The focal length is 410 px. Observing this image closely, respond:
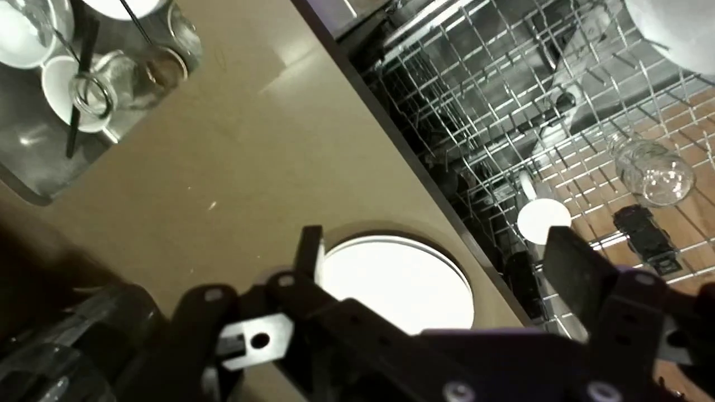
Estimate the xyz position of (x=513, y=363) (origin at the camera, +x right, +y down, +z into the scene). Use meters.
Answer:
(0.032, 0.034, 0.087)

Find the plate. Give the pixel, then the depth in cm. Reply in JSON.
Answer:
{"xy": [400, 285], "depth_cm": 48.7}

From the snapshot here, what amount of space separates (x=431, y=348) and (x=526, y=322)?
0.494 metres

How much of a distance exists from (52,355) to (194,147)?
1.048 ft

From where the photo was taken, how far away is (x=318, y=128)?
16.81 inches

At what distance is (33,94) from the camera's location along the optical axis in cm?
64.0

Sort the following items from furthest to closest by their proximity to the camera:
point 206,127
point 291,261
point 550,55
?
point 550,55 > point 291,261 > point 206,127

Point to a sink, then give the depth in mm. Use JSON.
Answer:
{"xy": [33, 151], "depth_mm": 634}

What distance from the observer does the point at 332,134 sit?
1.403 feet

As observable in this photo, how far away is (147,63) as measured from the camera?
62.0 centimetres

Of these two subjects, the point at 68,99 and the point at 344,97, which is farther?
the point at 68,99

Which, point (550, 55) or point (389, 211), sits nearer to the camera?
point (389, 211)

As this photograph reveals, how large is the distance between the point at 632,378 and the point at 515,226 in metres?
0.785

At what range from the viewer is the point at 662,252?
66.5 centimetres

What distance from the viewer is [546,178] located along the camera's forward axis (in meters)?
0.766

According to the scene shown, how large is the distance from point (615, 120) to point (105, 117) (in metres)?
0.774

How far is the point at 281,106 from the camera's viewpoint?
1.389 ft

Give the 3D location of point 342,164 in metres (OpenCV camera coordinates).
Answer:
(-0.020, -0.041, 0.443)

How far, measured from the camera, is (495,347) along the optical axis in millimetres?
92
